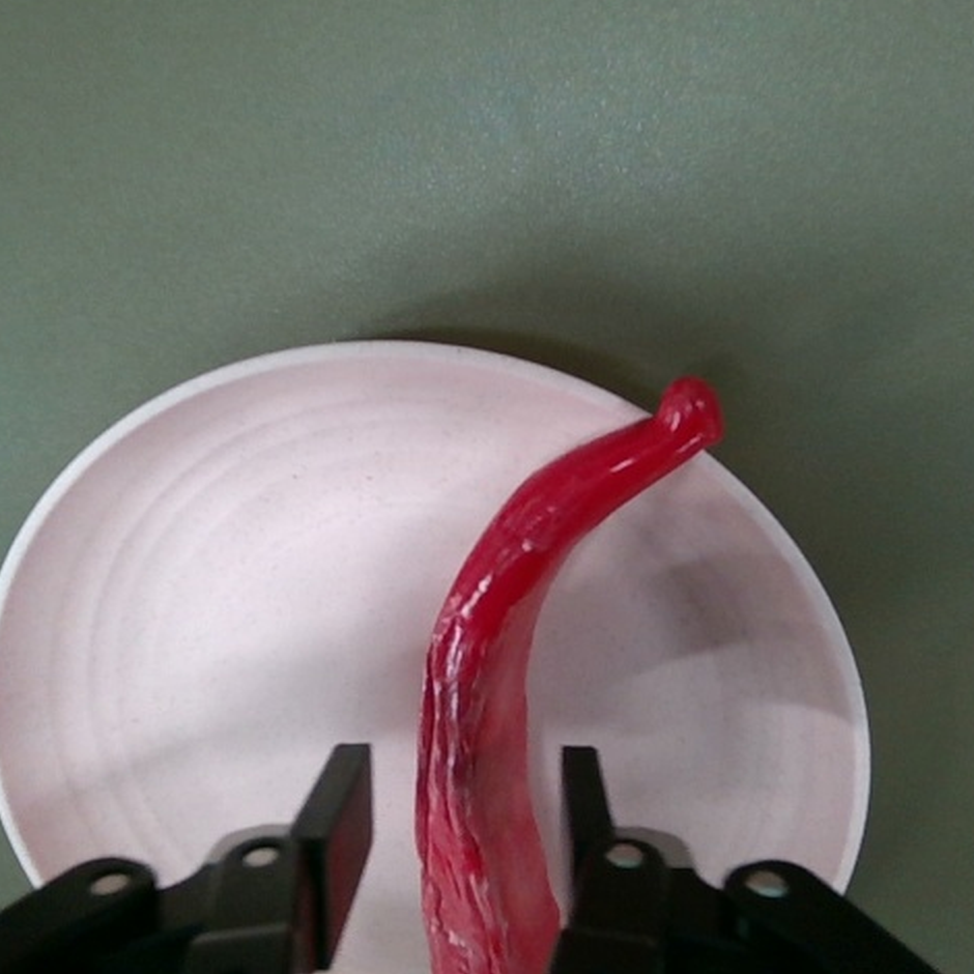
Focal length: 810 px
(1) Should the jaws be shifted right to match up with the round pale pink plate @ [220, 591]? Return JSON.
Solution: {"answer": false}
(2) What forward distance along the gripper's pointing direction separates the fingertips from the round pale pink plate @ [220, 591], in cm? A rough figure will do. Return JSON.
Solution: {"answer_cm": 3}
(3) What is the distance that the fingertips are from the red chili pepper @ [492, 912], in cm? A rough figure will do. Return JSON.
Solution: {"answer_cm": 3}
